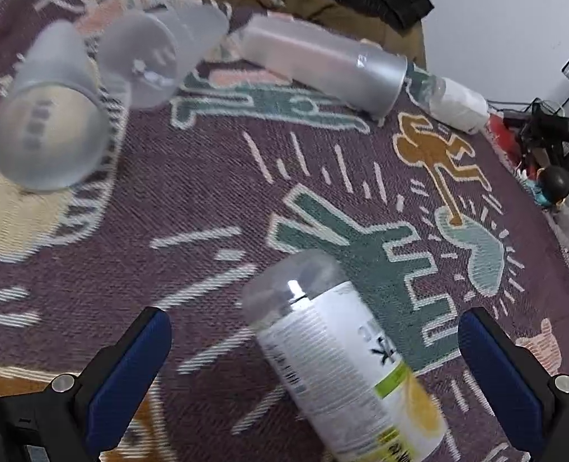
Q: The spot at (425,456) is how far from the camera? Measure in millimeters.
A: 132 mm
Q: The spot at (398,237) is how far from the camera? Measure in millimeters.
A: 296 mm
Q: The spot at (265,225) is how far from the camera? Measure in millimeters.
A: 253 mm
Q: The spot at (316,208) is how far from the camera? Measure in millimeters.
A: 279 mm
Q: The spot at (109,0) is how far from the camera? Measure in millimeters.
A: 297 mm
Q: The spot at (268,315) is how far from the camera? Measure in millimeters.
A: 169 mm
